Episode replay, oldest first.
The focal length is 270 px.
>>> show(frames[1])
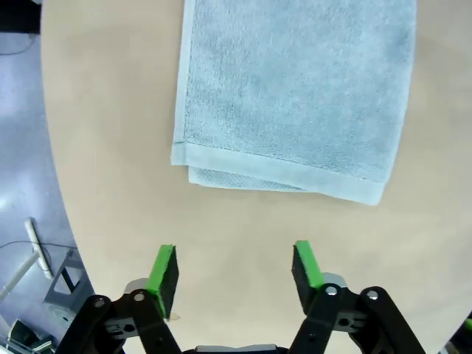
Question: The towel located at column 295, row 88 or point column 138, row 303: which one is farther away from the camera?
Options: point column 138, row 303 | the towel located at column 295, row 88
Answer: the towel located at column 295, row 88

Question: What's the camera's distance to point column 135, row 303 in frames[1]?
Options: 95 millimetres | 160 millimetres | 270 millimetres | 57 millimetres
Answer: 95 millimetres

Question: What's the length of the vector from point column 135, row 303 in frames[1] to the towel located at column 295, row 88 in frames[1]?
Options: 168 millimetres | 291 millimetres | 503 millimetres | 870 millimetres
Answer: 168 millimetres

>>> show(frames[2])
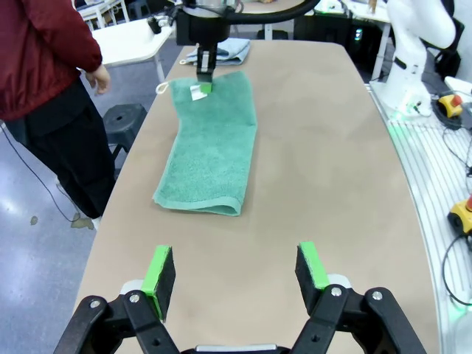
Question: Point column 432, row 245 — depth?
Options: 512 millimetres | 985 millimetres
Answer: 512 millimetres

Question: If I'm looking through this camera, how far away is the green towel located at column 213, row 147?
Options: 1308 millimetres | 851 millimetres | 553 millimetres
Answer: 553 millimetres

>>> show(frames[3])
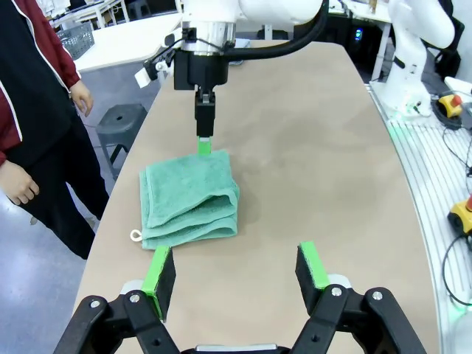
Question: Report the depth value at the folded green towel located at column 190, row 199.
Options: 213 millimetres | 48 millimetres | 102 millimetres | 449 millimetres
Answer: 449 millimetres

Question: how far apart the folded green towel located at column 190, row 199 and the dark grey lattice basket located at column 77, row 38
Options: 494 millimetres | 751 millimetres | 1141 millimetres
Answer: 1141 millimetres

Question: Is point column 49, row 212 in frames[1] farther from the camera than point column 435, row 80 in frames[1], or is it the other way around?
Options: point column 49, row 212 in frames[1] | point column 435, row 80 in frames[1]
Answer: point column 49, row 212 in frames[1]

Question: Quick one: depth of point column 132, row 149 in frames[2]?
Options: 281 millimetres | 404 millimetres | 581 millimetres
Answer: 581 millimetres

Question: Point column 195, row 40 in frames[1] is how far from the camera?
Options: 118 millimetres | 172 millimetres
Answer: 172 millimetres

